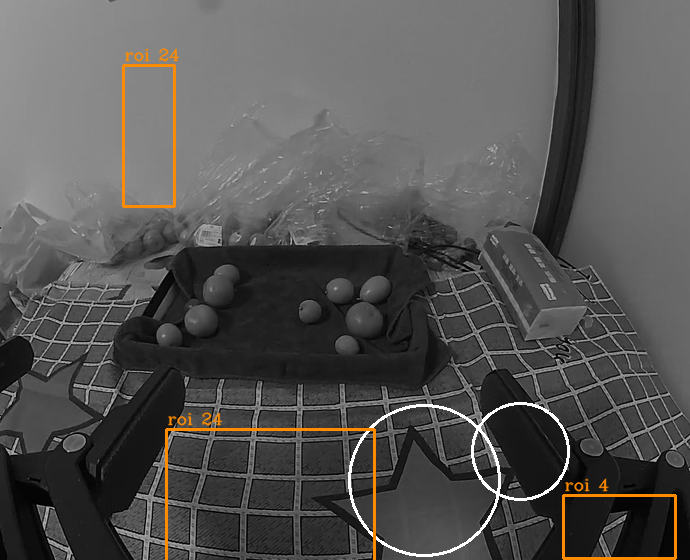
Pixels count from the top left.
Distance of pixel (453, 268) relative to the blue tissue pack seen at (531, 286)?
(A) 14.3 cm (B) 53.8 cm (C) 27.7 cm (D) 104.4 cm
A
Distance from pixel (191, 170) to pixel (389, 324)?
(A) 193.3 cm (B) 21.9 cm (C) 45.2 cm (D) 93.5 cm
C
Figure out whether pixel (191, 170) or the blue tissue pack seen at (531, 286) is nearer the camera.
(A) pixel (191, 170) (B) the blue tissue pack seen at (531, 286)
B
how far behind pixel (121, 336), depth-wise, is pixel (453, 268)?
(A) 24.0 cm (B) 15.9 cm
B
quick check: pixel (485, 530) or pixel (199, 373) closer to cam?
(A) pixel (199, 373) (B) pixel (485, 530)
B
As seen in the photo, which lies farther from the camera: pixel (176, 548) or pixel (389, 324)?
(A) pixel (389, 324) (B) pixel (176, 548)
A
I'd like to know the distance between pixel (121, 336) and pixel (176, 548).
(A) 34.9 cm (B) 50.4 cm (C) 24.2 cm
C
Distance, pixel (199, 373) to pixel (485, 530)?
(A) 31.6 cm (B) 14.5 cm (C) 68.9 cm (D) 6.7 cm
A
